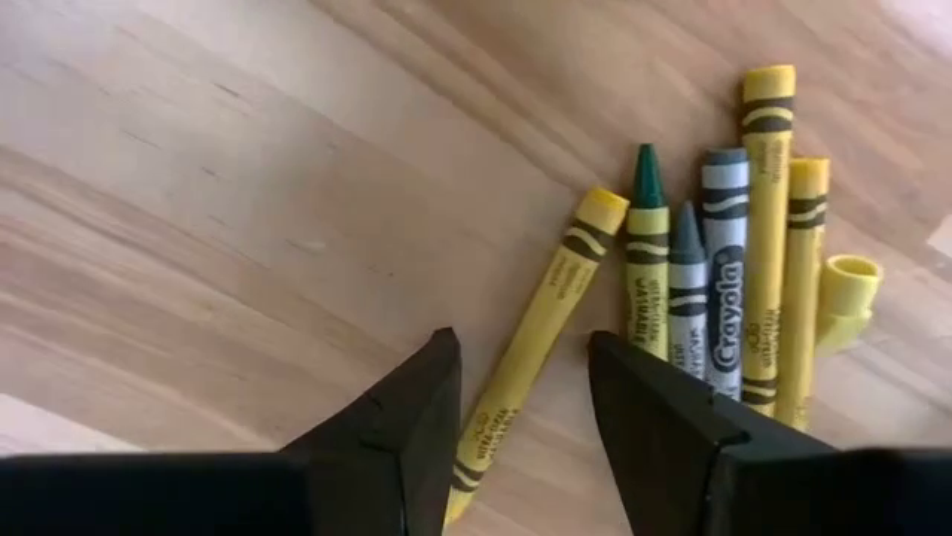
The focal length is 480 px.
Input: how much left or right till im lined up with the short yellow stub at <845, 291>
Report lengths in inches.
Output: 2.7 inches right.
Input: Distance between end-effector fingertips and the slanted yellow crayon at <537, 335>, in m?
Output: Around 0.005 meters.
